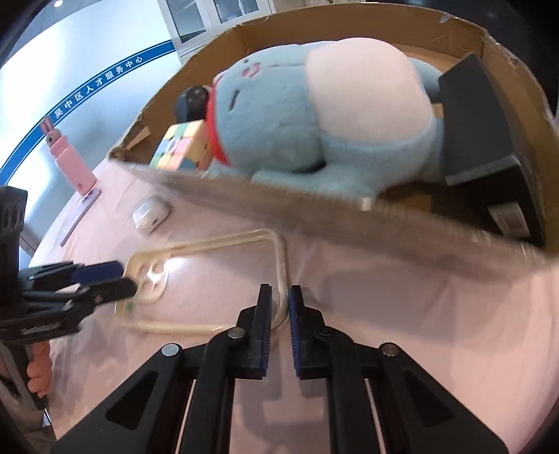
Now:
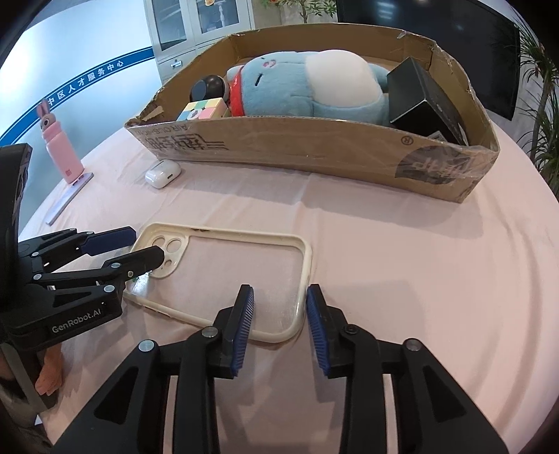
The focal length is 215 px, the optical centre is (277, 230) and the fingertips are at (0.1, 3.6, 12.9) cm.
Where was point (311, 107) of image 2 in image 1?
[317, 143]
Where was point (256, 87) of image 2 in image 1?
[231, 113]
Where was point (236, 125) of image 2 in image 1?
[202, 183]
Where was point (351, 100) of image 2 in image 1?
[383, 130]
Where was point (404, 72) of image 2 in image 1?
[464, 77]
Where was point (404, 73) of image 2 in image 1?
[464, 78]
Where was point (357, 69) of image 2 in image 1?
[393, 73]
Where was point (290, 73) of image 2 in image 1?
[280, 85]
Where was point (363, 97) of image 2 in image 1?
[403, 125]
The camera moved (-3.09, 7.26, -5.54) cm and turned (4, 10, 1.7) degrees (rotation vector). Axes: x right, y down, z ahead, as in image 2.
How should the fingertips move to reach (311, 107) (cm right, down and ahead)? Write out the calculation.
Same point in image 1: (317, 143)
Lens distortion: too large to triangulate
Depth ≈ 17.7 cm
Right of the camera ≈ 3.2 cm
Down from the camera ≈ -11.6 cm
Offset = (right, down, depth) − fingertips = (3.2, -11.6, 17.7) − (0.1, 3.6, 12.9) = (3.1, -15.2, 4.8) cm
If I closed now, would that point be between the fingertips? no
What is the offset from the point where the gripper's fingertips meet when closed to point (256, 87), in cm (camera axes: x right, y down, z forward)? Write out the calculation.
Same point in image 1: (231, 113)
Lens distortion: large, but it has little effect on this depth
Corrected for the turn = (231, 113) rotated by (-4, -10, -1.7) degrees = (189, 128)
Parallax in x = 189 − 256 = -67 px
Pixels from centre = 189 − 277 = -88 px
Depth = (focal length × move right − pixels from centre × move ahead) / parallax = (215 × (-3.09) − (-88) × (-5.54)) / (-67) = (-664.35 − 487.52) / (-67) = -1151.87 / (-67) = 17.2 cm
Right of the camera ≈ -2.0 cm
Down from the camera ≈ -13.7 cm
Offset = (right, down, depth) − fingertips = (-2.0, -13.7, 17.2) − (0.1, 3.6, 12.9) = (-2.1, -17.3, 4.3) cm
If I closed now, would that point be between the fingertips? no
